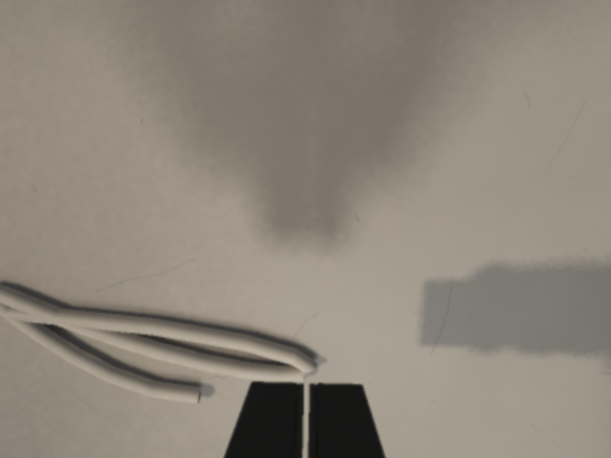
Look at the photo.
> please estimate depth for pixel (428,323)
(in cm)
15.2 cm, roughly.
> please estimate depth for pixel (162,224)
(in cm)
14.5 cm, roughly.
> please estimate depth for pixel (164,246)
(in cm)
14.7 cm, roughly.
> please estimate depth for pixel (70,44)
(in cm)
13.2 cm, roughly.
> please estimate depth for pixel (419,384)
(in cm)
15.8 cm, roughly.
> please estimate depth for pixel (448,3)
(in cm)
12.7 cm, roughly.
